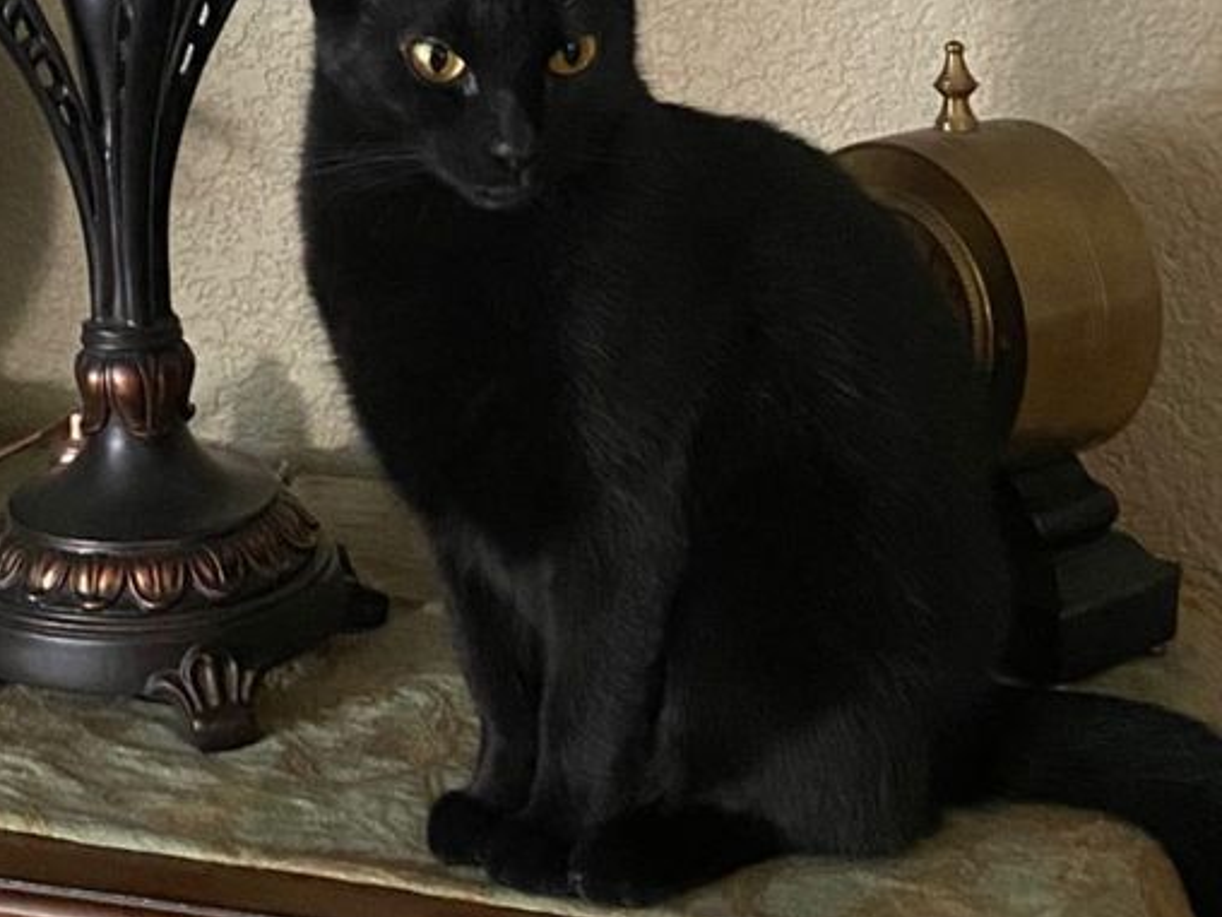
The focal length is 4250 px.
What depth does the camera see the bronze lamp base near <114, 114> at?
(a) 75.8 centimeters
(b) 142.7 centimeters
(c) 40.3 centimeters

b

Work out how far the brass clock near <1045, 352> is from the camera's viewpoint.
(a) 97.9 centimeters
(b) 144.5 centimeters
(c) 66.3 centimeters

b

